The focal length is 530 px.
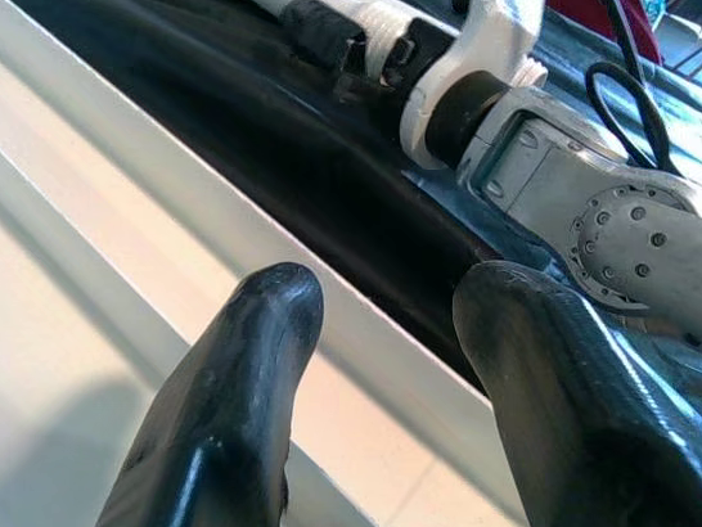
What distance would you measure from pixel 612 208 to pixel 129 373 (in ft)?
0.601

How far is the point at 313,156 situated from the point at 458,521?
153 millimetres

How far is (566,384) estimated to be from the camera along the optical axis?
0.213ft

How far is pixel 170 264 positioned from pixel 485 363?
0.135 meters

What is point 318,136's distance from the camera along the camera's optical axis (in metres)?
0.232

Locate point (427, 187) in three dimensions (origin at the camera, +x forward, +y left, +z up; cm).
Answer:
(26.1, -3.8, 3.8)

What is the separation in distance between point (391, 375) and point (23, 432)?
108 mm

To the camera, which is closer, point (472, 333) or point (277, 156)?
point (472, 333)

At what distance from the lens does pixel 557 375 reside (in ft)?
0.220

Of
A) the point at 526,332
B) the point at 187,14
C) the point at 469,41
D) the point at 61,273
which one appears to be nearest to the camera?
the point at 526,332

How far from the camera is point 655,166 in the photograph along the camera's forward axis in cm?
23.1

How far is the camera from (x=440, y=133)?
9.56 inches

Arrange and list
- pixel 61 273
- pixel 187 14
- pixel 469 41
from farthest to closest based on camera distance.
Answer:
pixel 187 14 > pixel 469 41 > pixel 61 273

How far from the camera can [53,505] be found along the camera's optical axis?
0.397 ft

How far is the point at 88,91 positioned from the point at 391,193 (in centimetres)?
13.5

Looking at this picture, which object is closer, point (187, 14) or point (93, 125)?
point (93, 125)

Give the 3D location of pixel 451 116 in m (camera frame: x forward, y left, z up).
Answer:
(0.238, -0.046, 0.067)

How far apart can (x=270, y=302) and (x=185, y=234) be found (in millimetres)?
138

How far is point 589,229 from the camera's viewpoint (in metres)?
0.212

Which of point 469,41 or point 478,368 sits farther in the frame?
point 469,41

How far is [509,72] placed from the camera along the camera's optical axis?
0.812 feet

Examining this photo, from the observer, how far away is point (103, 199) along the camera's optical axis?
0.651 ft

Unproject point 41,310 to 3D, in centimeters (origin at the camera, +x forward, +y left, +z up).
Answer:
(15.7, 9.3, -1.4)
